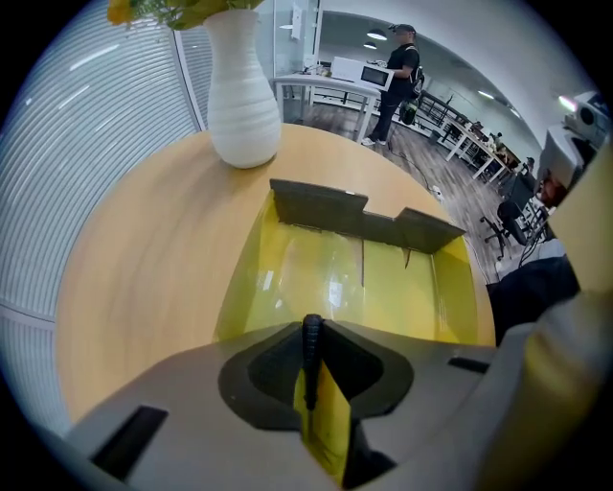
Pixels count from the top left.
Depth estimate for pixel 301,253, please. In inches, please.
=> Around 5.5 in.
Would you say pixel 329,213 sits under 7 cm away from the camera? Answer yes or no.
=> No.
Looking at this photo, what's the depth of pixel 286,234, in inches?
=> That's 5.8 in.
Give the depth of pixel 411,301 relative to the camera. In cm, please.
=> That's 12.4 cm.
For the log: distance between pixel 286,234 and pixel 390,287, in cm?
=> approx 11.8 cm
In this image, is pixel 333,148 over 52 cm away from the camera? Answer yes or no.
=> No.
